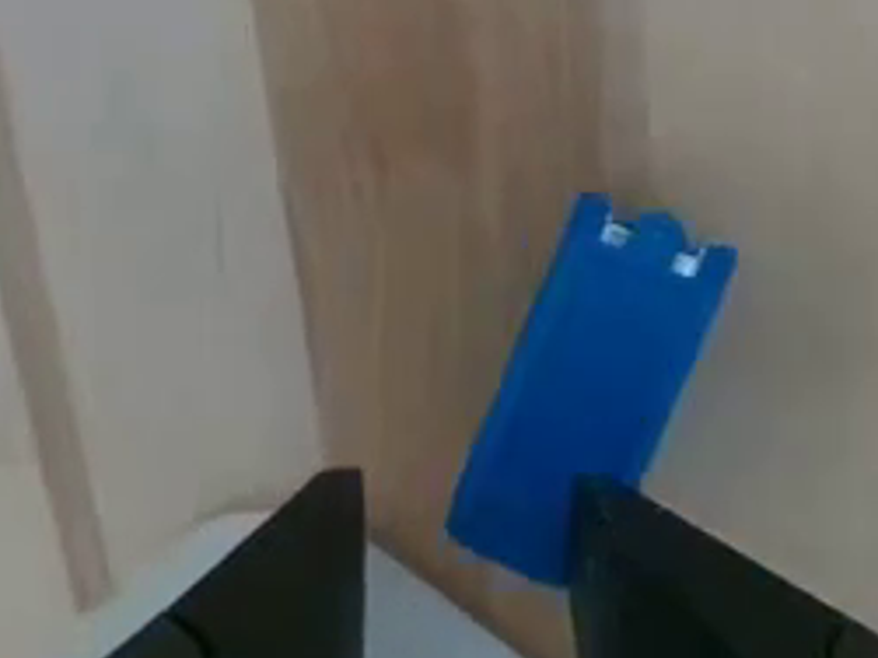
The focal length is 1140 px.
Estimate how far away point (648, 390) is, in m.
0.108
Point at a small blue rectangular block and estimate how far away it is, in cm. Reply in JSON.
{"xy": [634, 285], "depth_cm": 10.8}
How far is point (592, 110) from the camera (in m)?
0.123
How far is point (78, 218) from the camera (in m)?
0.147
